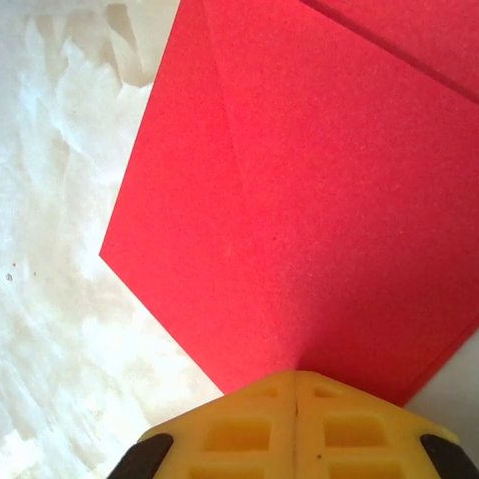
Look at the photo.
Query: Give me the in-plane correction for aiming the gripper at the red paper at (324,214). Answer in cm. Digits only. Positive means right and up.
Result: [+0, +4]
Query: Could you estimate how far the red paper at (324,214) is from the camera? Answer in cm. Digits only.
Result: 8
